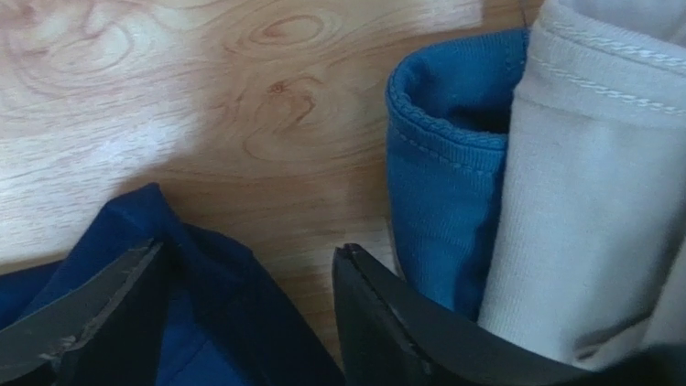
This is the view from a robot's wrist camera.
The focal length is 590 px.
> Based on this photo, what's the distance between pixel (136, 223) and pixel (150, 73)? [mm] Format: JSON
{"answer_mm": 39}
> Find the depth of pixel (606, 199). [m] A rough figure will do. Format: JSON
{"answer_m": 0.12}
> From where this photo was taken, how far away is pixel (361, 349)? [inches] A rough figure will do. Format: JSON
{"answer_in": 4}
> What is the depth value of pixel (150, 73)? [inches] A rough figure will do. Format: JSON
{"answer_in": 5}
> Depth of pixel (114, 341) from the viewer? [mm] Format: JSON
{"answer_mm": 92}
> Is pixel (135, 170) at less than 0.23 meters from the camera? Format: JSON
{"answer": true}
